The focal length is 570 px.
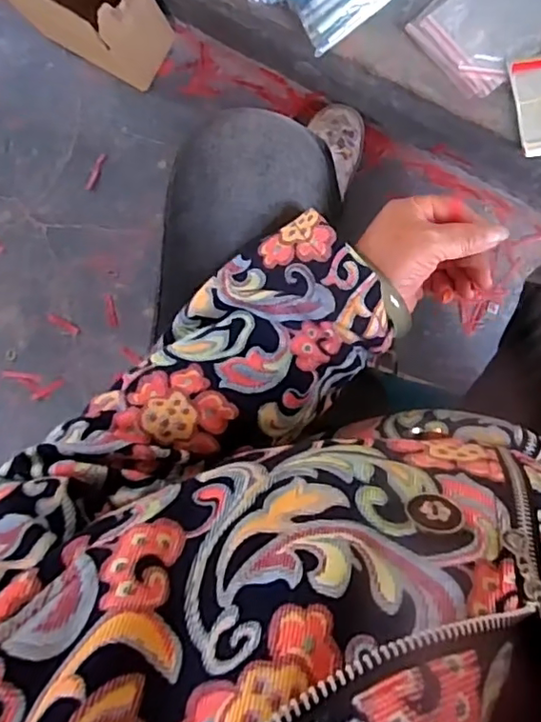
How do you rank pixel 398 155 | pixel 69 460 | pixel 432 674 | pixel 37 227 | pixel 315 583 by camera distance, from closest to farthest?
pixel 432 674 < pixel 315 583 < pixel 69 460 < pixel 398 155 < pixel 37 227

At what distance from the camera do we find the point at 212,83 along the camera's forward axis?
0.857 m

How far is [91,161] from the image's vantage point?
0.892 metres

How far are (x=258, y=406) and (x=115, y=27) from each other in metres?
0.626

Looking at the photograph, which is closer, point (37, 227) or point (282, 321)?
point (282, 321)

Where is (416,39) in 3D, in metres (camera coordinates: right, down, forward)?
(0.176, -0.389, 0.622)

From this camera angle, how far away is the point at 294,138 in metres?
0.388

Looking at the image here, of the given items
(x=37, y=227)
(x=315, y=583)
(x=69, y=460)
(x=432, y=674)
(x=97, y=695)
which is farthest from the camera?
(x=37, y=227)

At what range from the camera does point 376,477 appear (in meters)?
0.264

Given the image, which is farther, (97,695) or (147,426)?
(147,426)

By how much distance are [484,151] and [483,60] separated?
115mm

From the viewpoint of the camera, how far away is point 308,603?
21.0 centimetres

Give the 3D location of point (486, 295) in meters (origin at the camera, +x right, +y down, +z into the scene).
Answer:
(0.322, -0.098, 0.814)

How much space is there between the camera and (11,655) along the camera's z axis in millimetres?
207

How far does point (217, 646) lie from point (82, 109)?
0.878 m

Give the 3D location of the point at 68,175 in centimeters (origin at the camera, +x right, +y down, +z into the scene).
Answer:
(-31.1, -29.3, 89.8)

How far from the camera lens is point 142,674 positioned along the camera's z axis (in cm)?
20.5

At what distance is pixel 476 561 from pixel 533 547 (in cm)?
3.0

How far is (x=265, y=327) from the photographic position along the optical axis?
352mm

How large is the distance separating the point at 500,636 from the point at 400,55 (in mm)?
649

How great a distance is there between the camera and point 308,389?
1.153 ft

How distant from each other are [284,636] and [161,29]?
834 mm

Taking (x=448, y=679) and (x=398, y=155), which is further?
(x=398, y=155)
